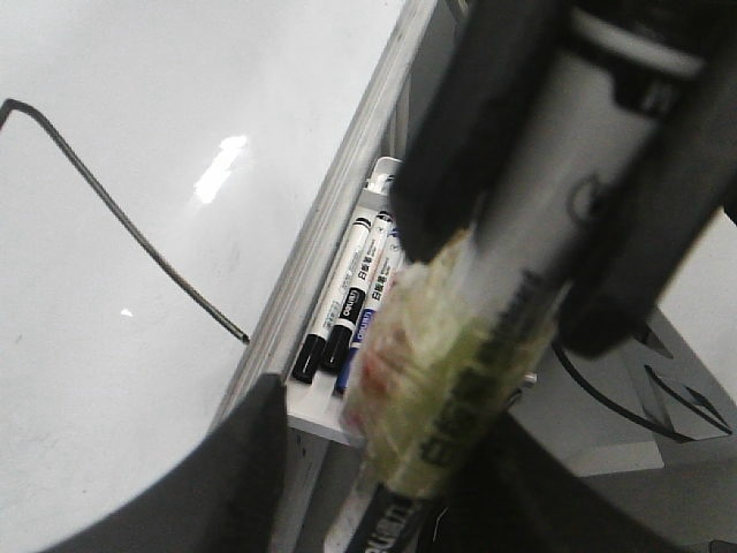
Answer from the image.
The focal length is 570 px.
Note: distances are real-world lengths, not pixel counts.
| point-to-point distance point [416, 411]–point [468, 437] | 9mm |
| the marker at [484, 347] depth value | 73mm |
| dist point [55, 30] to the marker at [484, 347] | 206mm |
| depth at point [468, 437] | 84mm |
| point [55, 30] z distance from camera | 207mm |
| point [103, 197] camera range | 203mm |
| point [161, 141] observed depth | 224mm |
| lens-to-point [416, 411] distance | 82mm |
